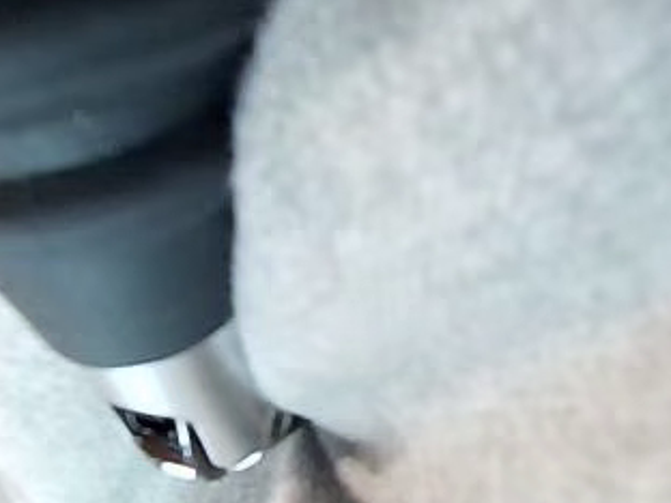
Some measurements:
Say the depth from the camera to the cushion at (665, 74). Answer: roughly 5.2cm
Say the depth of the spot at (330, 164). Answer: roughly 7.8cm
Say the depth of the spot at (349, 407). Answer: roughly 7.8cm
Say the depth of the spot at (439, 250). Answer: roughly 7.3cm
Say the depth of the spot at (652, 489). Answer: roughly 6.3cm
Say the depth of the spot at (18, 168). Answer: roughly 6.7cm
